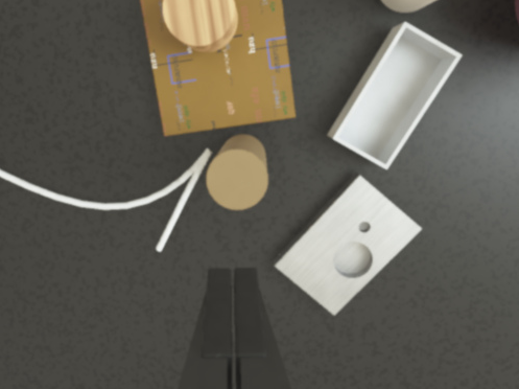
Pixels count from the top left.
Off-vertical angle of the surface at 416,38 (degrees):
3°
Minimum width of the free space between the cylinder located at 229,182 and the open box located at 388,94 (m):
0.048 metres
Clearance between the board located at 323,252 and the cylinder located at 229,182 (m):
0.056 metres
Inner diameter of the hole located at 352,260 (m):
0.030 metres
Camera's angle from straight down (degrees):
14°
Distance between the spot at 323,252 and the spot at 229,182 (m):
0.121 metres
